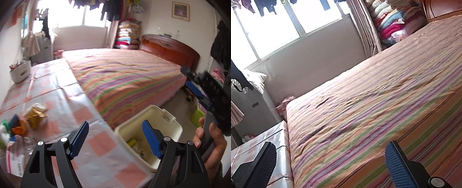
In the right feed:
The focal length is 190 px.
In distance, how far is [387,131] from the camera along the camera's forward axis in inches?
17.15

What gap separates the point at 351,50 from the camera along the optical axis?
9.828 ft

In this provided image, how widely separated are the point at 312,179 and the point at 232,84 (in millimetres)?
1882

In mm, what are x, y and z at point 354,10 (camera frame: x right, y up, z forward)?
(153, 1324, 2792)

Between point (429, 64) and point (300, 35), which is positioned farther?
point (300, 35)

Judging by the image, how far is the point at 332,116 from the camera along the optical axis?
0.72 m

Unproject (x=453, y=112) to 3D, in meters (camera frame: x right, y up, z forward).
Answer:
(0.275, -0.044, 0.422)

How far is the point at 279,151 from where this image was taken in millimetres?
670

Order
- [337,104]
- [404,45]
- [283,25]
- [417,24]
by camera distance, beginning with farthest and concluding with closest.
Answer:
[283,25], [417,24], [404,45], [337,104]

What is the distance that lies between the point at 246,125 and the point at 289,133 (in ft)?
5.13

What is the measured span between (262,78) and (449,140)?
2.39 m

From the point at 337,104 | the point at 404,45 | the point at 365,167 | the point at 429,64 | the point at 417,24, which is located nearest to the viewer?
the point at 365,167

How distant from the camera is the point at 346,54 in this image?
297.9cm

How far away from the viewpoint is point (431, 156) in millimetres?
393

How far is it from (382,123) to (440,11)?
2.06 meters

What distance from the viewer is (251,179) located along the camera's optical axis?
0.07 meters

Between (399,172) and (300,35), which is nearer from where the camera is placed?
(399,172)

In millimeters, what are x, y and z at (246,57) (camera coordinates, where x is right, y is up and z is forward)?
(-1494, 568, 2516)

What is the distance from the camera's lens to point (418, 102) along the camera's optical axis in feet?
1.61

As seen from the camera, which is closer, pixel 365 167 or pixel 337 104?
pixel 365 167

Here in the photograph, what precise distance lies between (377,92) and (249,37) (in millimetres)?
2497

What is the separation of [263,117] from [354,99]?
172.2cm

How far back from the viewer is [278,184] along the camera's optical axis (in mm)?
436
